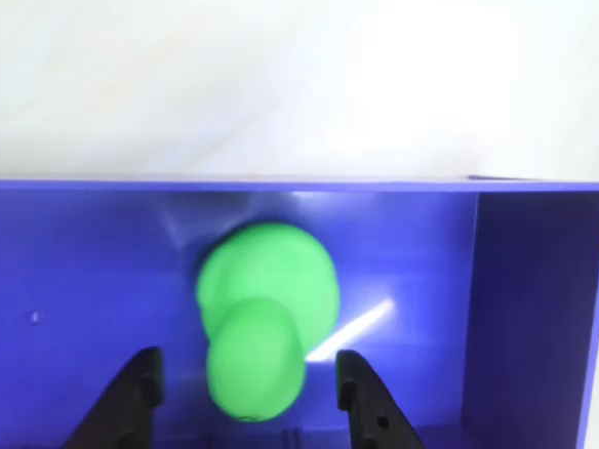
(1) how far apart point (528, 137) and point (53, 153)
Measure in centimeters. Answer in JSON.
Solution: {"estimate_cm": 24.8}
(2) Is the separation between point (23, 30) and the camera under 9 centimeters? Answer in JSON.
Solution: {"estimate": false}
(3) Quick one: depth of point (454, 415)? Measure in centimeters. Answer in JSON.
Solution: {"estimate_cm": 20.1}
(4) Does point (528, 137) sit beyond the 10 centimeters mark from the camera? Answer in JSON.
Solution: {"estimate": true}
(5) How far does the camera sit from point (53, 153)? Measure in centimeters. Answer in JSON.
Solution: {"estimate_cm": 16.8}
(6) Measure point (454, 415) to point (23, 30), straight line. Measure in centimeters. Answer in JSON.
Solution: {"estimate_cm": 30.5}
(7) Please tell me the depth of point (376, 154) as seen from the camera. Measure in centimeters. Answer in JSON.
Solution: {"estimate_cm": 19.5}
